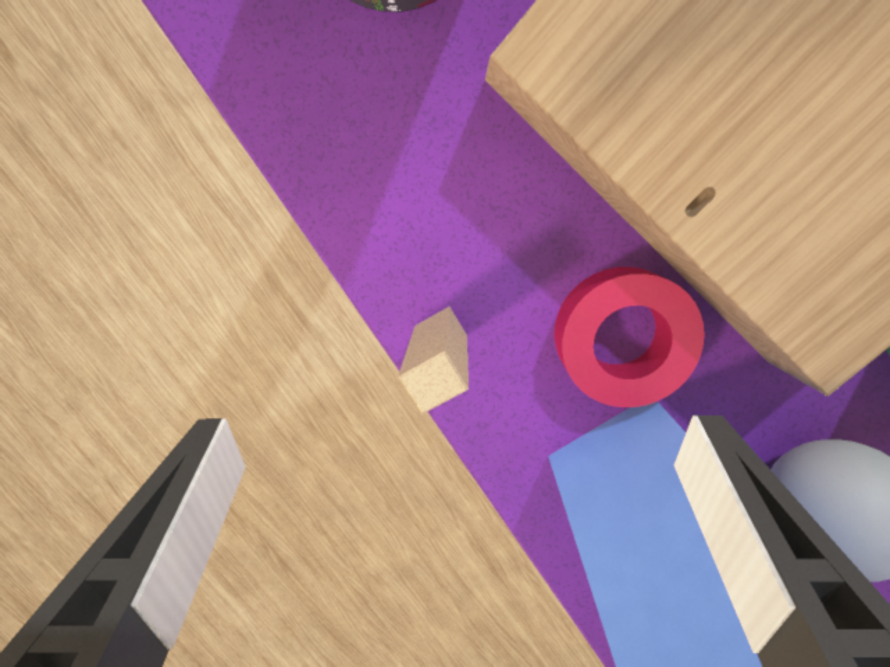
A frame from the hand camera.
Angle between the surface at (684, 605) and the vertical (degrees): 0°
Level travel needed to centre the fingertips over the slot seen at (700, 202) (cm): 9 centimetres
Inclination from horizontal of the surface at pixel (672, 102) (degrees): 0°
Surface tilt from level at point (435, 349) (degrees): 89°
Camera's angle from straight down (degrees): 16°
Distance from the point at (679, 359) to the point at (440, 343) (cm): 10 centimetres
